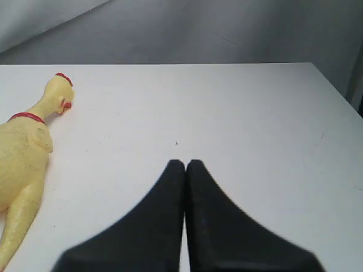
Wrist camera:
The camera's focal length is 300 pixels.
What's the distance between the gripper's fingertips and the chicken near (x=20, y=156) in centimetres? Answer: 27.0 centimeters
